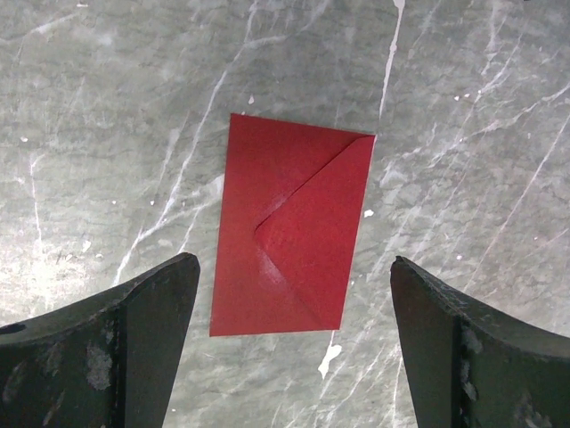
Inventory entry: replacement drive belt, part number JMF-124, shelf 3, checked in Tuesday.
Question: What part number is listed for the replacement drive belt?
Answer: The part number listed for the drive belt is JMF-124.

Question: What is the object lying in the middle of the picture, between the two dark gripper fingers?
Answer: A red envelope

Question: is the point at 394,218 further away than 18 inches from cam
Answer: No.

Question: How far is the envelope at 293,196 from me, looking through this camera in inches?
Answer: 11.3

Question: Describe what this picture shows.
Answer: A red envelope lies flap side up on a grey, white-veined marble-look surface, with two black gripper fingers at the bottom corners.

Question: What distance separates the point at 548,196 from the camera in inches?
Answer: 14.6

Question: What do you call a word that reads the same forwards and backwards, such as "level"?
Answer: A word like that is called a palindrome.

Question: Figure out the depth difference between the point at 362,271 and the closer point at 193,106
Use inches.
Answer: 2.7

